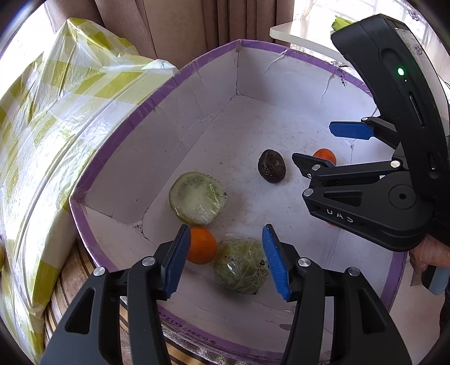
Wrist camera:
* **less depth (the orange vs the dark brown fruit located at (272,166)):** the orange
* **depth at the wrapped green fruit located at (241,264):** 14.4 centimetres
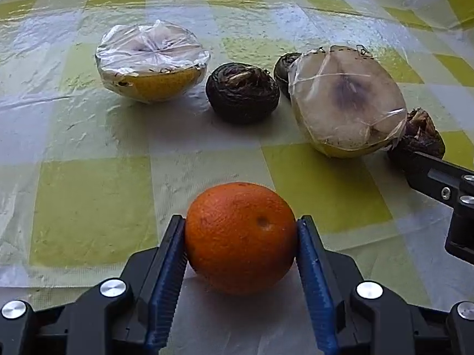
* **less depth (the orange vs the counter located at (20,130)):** the orange
